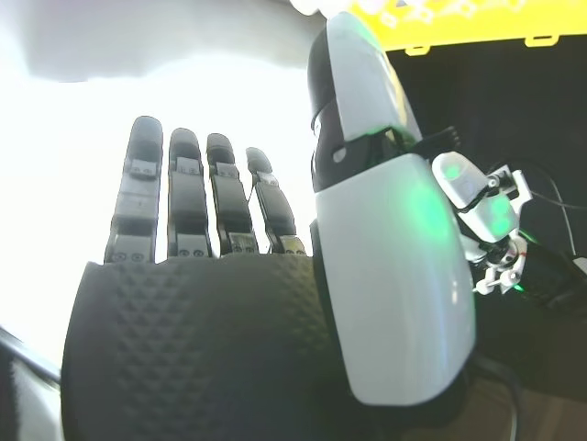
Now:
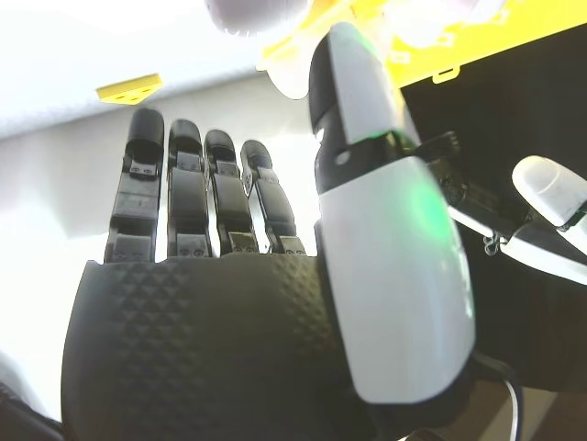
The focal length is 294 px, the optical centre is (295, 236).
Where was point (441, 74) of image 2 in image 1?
[415, 49]
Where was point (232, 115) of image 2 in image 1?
[224, 21]
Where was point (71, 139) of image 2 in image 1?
out of view
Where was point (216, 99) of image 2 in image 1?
[213, 0]
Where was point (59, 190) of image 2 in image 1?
[27, 18]
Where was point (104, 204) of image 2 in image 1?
[72, 54]
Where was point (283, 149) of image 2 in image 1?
[261, 74]
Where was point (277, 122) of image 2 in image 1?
[262, 47]
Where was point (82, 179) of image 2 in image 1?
[55, 18]
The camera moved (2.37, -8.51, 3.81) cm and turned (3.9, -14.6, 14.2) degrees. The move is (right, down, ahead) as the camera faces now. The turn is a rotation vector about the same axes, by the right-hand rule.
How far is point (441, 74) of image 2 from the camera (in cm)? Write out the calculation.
Match in image 1: (415, 49)
Lens distortion: too large to triangulate
Depth ≈ 28.3 cm
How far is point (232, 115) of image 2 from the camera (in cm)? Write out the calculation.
Match in image 1: (224, 21)
Lens distortion: too large to triangulate
Depth ≈ 39.1 cm
